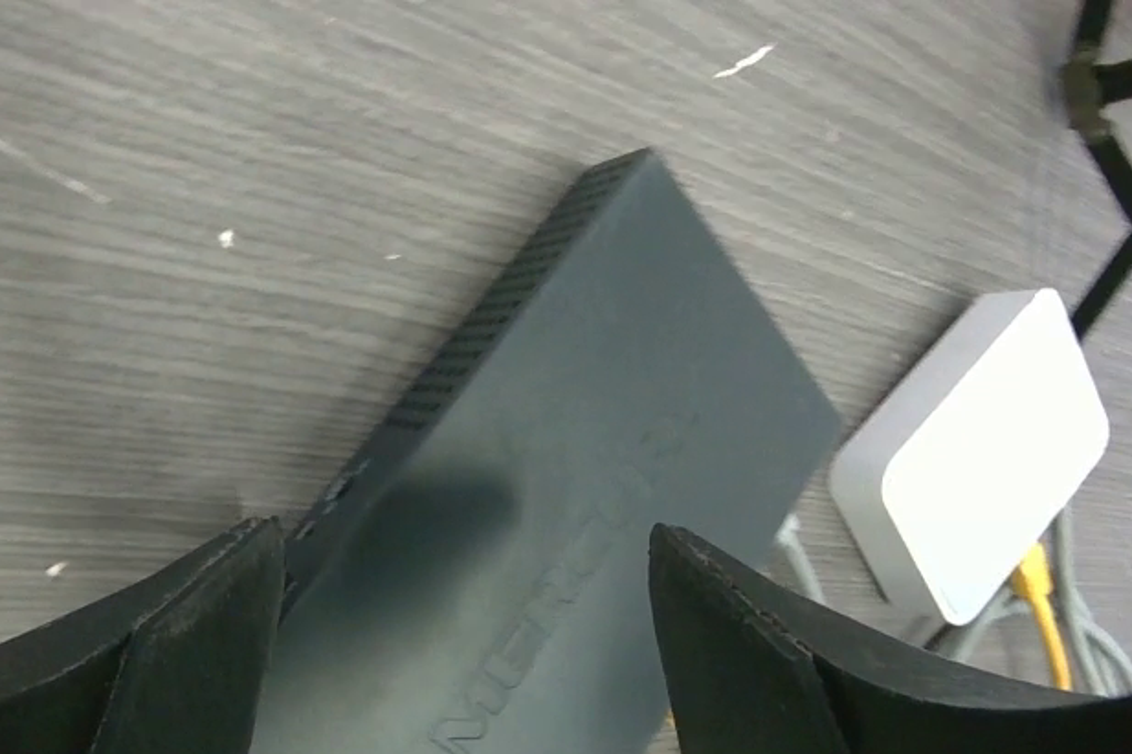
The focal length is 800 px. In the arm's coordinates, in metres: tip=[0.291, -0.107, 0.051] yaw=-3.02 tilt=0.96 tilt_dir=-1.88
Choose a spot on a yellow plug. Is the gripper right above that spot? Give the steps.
Yellow plug: pixel (1030, 578)
Going straight down, the gripper lands at: (427, 530)
Error right in the picture ~ 0.241 m
Error up in the picture ~ -0.036 m
Picture right, in the arm's axes = (cos(yaw), sin(yaw)) = (cos(-3.02), sin(-3.02)) = (-0.993, -0.121)
Picture up, in the arm's axes = (-sin(yaw), cos(yaw)) = (0.121, -0.993)
Move = error right * picture right + error up * picture up = 0.241 * (-0.993, -0.121) + (-0.036) * (0.121, -0.993) = (-0.244, 0.007) m
Target = tip + move = (0.291, -0.107) + (-0.244, 0.007) = (0.047, -0.100) m
Length of the move = sqrt((-0.244)**2 + 0.007**2) = 0.244 m
Lined up (within 0.02 m)? 0.244 >= 0.02, so no
